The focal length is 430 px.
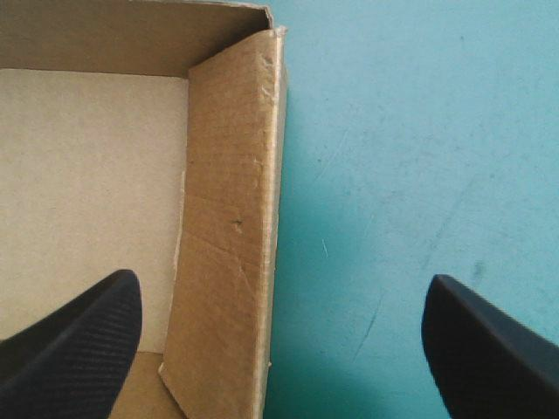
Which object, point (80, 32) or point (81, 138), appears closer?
point (80, 32)

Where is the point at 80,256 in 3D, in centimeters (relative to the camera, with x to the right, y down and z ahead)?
(-12.7, 4.3, 28.0)

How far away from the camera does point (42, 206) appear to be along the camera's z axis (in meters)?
0.283

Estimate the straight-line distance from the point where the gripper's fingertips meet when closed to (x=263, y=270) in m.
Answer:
0.052

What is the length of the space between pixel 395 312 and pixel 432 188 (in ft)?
0.263

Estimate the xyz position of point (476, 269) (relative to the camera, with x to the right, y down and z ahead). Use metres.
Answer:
(0.122, 0.049, 0.268)

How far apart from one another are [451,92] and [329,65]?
78 millimetres

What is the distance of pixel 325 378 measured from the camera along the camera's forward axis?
0.889 ft

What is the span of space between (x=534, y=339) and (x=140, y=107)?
25.4 centimetres

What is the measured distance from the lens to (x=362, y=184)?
10.74 inches

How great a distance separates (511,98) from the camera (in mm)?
270

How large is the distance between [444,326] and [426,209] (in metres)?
0.171

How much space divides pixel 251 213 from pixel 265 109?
4.4 cm

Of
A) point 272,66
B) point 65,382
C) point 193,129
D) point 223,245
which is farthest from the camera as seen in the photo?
point 193,129

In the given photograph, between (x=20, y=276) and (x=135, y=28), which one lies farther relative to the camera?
(x=20, y=276)

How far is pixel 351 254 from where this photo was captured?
27.2 cm

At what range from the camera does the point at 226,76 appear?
0.688 feet

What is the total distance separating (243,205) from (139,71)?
0.137 m

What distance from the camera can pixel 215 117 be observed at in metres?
0.221

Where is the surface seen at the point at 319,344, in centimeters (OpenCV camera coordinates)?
(2.6, 9.7, 27.2)

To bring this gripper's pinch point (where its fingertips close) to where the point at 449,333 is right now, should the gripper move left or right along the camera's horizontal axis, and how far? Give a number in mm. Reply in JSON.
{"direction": "right", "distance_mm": 40}

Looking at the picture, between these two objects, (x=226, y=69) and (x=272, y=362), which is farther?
(x=272, y=362)

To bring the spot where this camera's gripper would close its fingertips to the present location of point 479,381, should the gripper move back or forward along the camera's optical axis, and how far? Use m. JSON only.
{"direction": "back", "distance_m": 0.029}

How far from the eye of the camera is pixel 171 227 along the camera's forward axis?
278mm

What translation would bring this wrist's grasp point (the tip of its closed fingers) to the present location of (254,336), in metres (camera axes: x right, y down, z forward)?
(-0.011, 0.027, 0.052)

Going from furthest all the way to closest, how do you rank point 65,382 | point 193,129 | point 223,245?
point 193,129
point 223,245
point 65,382

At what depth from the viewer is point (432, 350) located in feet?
0.379
